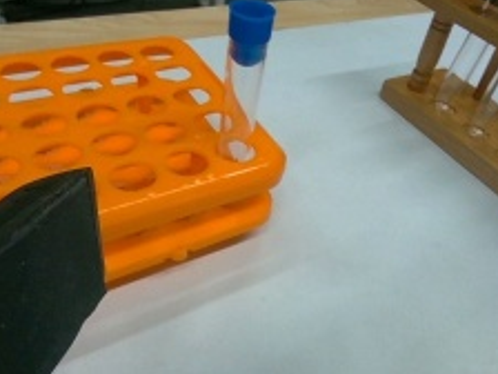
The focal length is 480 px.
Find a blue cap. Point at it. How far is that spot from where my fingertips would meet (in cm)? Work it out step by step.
Where the fingertips would meet: pixel (335, 198), depth: about 11.2 cm
Blue cap: pixel (250, 10), depth: about 17.1 cm
Forward = object depth - fingertip depth = 17.1 - 11.2 = 5.9 cm
Right of the fingertips: about -2.5 cm
Down from the fingertips: about -6.3 cm
Distance = sqrt(forward^2 + right^2 + down^2) = sqrt(5.9^2 + (-2.5)^2 + (-6.3)^2) = 9.0 cm
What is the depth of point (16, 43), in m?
0.37
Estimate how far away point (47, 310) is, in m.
0.07
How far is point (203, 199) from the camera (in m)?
0.19
